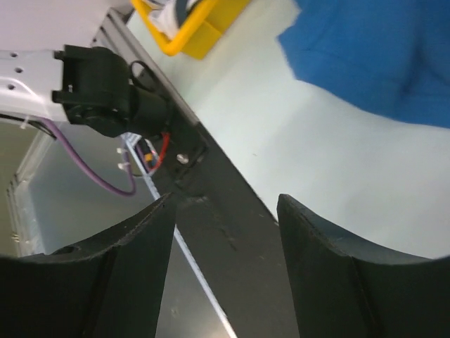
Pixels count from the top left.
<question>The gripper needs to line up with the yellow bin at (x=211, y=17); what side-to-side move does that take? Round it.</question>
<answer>Roughly 2 centimeters to the left.</answer>
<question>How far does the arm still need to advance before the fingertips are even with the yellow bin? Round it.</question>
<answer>28 centimeters ahead.</answer>
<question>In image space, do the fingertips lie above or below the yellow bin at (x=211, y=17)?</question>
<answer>The fingertips appear below the yellow bin at (x=211, y=17) in the 2D image.</answer>
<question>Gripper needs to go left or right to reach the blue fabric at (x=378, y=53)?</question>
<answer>Right, judging by the image.</answer>
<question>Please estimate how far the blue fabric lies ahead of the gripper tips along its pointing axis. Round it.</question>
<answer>14 centimeters from the fingertips.</answer>
